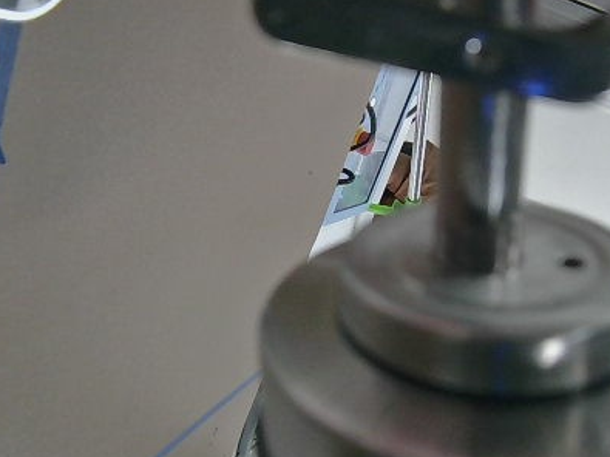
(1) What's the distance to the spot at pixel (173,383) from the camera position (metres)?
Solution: Roughly 0.488 m from the viewpoint.
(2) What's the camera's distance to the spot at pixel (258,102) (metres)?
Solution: The camera is 0.408 m from the spot at pixel (258,102).
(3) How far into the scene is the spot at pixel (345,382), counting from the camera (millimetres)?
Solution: I'd estimate 129 mm.
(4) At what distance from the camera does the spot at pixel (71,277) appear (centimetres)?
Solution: 31.9 cm.
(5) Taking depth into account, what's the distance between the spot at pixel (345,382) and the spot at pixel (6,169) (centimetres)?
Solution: Estimated: 17.0 cm.
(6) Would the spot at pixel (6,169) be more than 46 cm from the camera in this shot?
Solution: no
